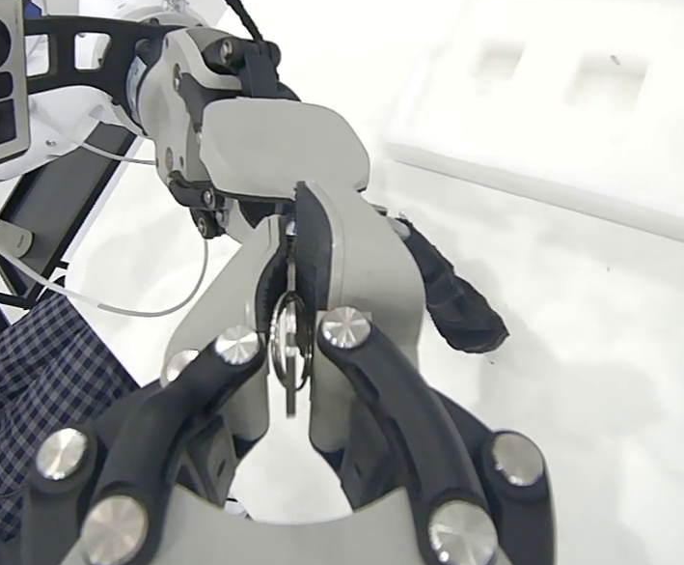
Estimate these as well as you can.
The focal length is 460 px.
The point at x=225, y=355 appears at a camera distance of 8 cm.
The camera sees the point at x=473, y=74 at a depth of 41 cm.
When the point at x=500, y=442 and the point at x=680, y=13 are compared by camera distance, the farther is the point at x=680, y=13.
The range from the camera to the point at x=503, y=235 is 40 cm.
The estimated depth of the point at x=515, y=463 from the camera is 7 cm.
The z-distance from the camera to the point at x=507, y=20 is 41 cm.
Straight-line distance, the point at x=503, y=235 to the point at x=515, y=463: 35 cm.
